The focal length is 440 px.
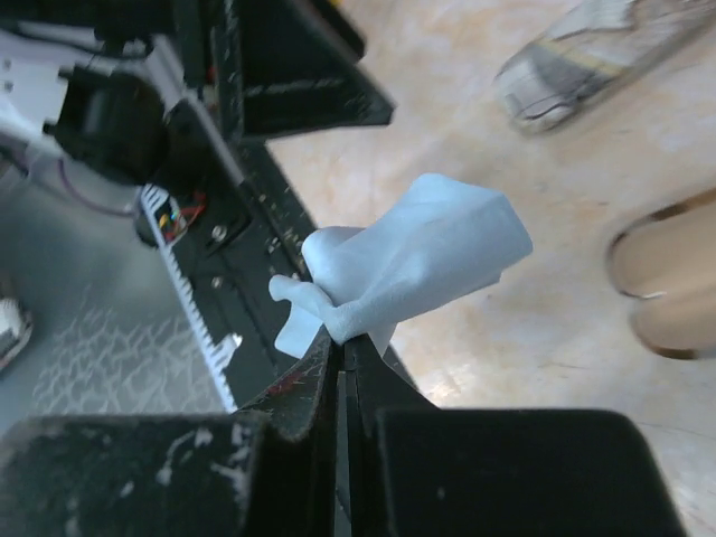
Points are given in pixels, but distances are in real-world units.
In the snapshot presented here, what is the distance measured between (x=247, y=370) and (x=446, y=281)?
0.31 m

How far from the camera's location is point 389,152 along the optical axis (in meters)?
0.39

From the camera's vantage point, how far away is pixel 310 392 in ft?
0.29

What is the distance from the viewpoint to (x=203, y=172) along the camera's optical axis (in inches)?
18.32

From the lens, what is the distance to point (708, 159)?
0.28 meters

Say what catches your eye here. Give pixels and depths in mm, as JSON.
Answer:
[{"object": "cloth", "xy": [414, 263], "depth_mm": 131}]

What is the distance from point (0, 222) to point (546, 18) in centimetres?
77.5

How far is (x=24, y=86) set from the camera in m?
0.33

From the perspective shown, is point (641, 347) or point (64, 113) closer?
point (641, 347)

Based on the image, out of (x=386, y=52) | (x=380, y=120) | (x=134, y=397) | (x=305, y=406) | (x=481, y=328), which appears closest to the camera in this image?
(x=305, y=406)

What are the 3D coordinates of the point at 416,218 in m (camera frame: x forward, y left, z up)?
(0.155, -0.021, 0.019)

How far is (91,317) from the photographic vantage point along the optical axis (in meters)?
0.52

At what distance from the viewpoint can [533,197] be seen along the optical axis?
0.33 metres

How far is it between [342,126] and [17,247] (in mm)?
629

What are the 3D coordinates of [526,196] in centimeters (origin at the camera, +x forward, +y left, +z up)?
(33.0, -12.7, 5.7)

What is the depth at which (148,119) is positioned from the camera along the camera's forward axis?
14.85 inches

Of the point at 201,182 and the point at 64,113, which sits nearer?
the point at 64,113

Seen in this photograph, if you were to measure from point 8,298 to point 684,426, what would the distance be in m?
0.73
